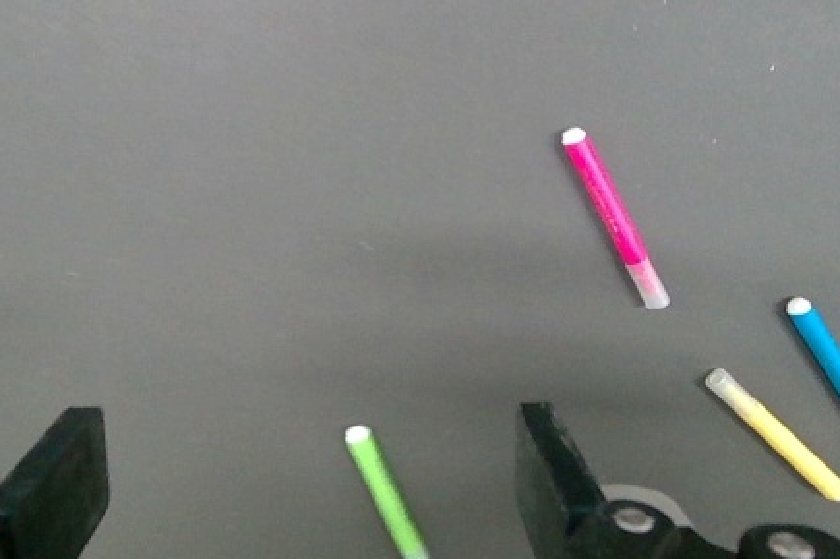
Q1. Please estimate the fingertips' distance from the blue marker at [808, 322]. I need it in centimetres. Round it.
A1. about 45 centimetres

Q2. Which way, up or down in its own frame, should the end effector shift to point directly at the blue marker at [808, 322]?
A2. down

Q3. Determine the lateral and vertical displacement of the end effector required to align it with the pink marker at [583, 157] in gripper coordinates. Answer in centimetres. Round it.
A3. right by 15 centimetres / up by 5 centimetres

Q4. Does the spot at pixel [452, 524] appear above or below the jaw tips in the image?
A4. below

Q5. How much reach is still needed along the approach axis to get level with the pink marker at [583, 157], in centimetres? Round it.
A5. about 31 centimetres

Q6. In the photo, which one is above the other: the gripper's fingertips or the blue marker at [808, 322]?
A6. the blue marker at [808, 322]

